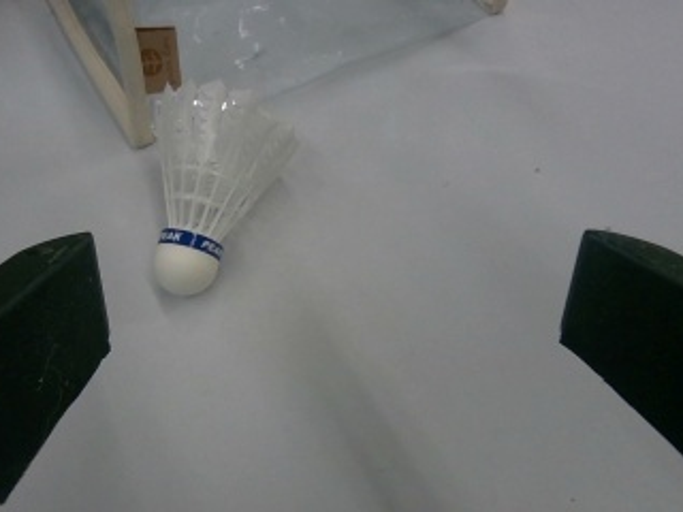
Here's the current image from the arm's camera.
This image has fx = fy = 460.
* **the point at (355, 107) to the white shuttlecock seen at (203, 199) straight line:** 4.6 inches.
* **estimated depth of the white shuttlecock seen at (203, 199):** 7.0 inches.
* **the point at (338, 481) to the point at (135, 282) straight line:** 4.5 inches.
* **depth of the point at (282, 359):** 7.0 inches.
* **closest between the point at (338, 481) and the point at (112, 129):** The point at (338, 481).
* **depth reading for the point at (385, 39):** 11.5 inches.
* **camera-to-point at (126, 35) distance:** 7.4 inches.
